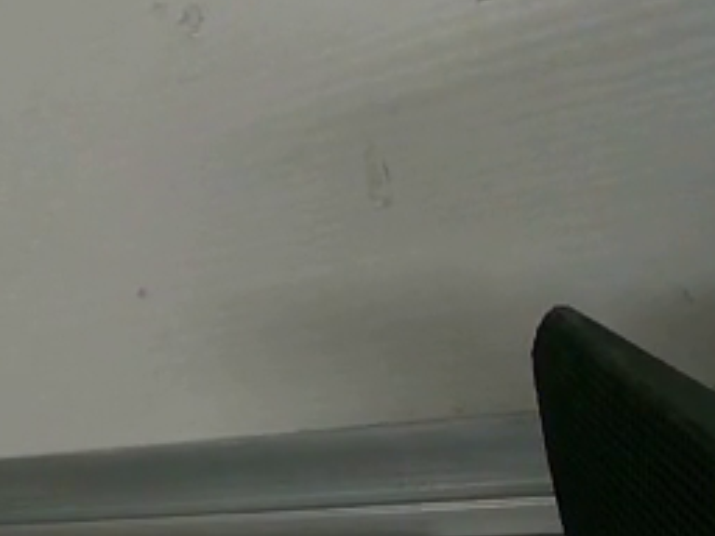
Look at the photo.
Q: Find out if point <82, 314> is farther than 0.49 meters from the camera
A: No.
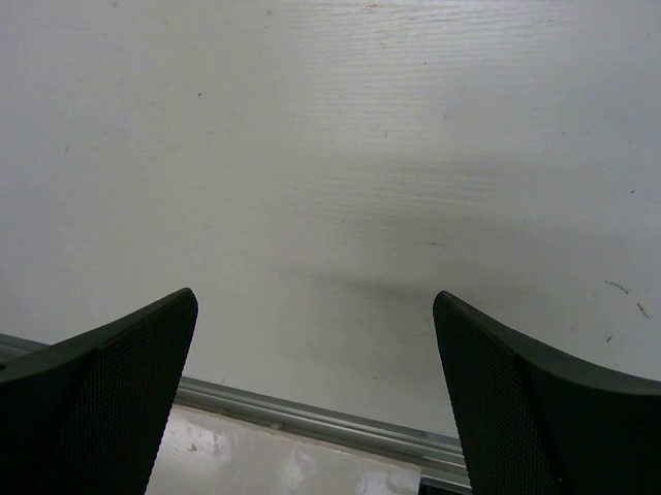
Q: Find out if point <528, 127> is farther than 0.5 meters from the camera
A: No.
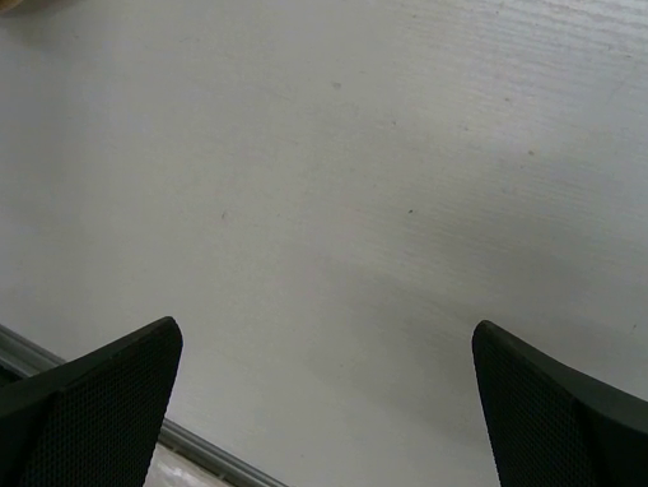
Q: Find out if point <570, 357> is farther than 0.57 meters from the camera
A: No.
